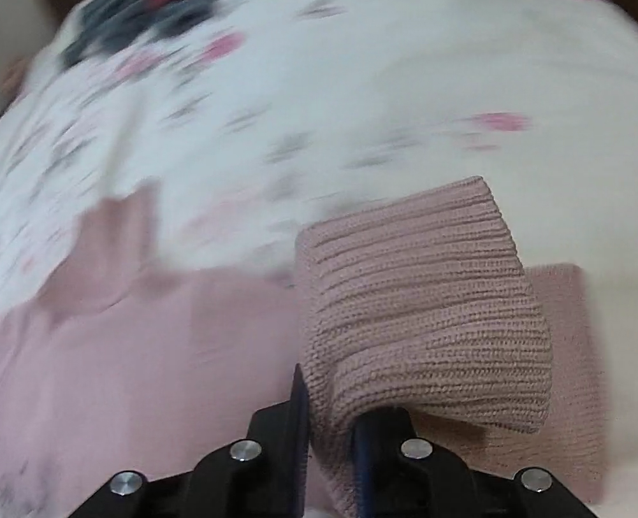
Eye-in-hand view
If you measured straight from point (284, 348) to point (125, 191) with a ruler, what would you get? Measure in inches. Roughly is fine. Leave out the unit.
14

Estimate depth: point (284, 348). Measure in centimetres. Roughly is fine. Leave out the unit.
25

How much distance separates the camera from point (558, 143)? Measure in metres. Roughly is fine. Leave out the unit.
0.27

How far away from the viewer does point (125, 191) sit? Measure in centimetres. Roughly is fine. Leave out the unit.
46

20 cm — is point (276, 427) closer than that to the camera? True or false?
True

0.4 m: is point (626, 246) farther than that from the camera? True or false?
False

